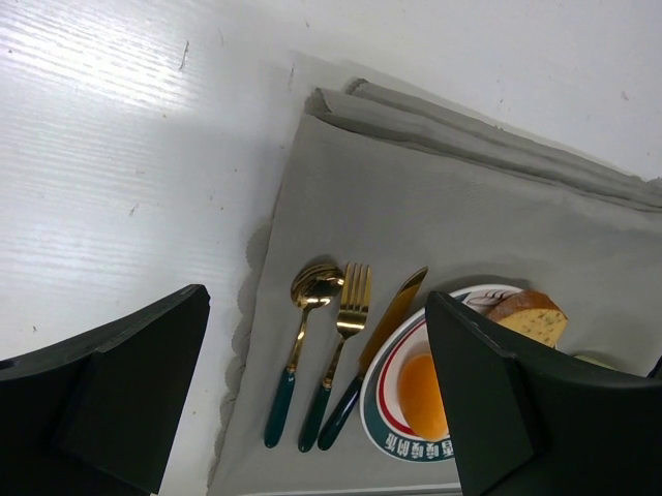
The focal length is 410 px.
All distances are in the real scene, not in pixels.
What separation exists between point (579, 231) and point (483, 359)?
12.23 inches

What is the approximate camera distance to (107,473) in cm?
8.4

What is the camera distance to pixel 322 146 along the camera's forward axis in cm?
24.4

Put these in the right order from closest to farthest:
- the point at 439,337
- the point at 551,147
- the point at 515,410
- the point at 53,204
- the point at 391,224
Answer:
1. the point at 515,410
2. the point at 439,337
3. the point at 53,204
4. the point at 391,224
5. the point at 551,147

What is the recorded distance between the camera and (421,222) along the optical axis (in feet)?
1.015

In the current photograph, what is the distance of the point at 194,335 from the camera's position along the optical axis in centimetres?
13.8

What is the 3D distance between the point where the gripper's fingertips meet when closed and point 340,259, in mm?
159

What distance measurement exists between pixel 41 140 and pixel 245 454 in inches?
11.28

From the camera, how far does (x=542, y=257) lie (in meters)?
0.361

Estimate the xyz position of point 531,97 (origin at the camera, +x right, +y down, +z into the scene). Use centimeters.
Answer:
(15.2, -11.8, 30.7)

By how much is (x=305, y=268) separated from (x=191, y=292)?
16.4 cm

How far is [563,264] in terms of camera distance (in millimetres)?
371

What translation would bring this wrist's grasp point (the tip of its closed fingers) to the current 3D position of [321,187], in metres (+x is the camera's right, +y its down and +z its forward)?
(0.000, -0.059, 0.117)

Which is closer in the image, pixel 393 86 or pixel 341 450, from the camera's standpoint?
pixel 393 86

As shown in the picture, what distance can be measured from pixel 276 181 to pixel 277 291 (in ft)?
0.258

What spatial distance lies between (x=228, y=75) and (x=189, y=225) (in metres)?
0.100

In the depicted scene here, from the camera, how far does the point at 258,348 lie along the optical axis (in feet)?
1.002

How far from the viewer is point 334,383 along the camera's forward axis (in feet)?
1.166

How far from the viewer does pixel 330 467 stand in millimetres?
394

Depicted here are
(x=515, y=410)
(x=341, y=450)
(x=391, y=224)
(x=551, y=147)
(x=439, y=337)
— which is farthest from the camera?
(x=341, y=450)

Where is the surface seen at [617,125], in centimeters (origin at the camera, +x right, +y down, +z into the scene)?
(24.0, -10.6, 33.8)

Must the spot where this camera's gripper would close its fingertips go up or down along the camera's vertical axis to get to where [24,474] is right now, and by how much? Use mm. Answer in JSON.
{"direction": "down", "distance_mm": 19}

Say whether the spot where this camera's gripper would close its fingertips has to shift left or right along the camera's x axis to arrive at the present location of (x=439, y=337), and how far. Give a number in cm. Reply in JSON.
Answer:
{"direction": "right", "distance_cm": 4.2}

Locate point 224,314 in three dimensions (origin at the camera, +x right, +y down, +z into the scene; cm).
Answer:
(-8.0, 4.8, 30.8)

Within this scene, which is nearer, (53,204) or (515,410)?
(515,410)

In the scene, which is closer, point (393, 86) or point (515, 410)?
point (515, 410)
